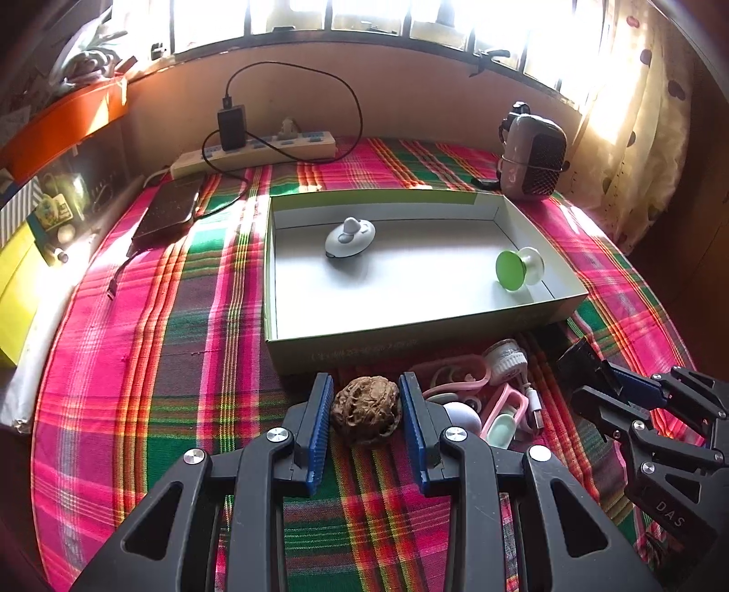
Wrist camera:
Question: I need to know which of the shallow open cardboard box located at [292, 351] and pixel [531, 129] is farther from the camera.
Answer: Pixel [531, 129], I'd say.

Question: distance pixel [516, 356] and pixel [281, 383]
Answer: Straight line: 136 mm.

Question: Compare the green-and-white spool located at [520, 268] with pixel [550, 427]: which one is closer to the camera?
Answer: Pixel [550, 427] is closest.

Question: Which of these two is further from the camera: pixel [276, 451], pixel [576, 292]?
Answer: Pixel [576, 292].

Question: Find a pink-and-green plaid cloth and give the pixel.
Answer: [151, 364]

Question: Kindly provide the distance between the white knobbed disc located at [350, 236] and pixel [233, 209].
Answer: Straight line: 151 mm.

